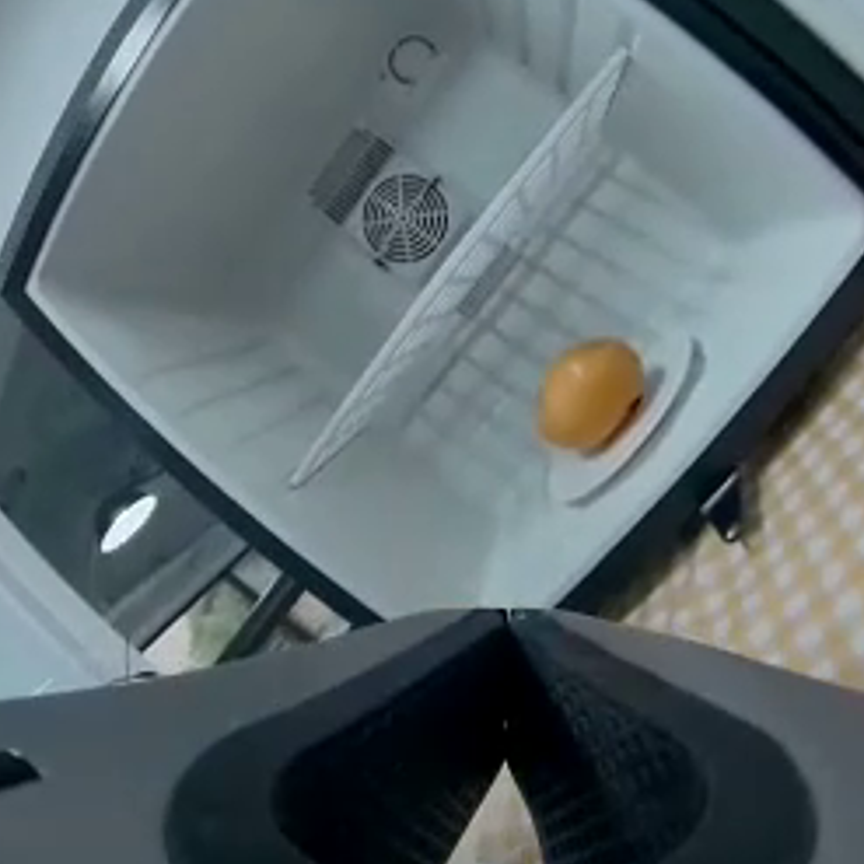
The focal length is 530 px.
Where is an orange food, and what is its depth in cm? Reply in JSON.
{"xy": [592, 386], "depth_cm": 36.0}
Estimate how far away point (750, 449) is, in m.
0.296
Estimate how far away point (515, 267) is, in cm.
49.2
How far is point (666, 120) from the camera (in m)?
0.343
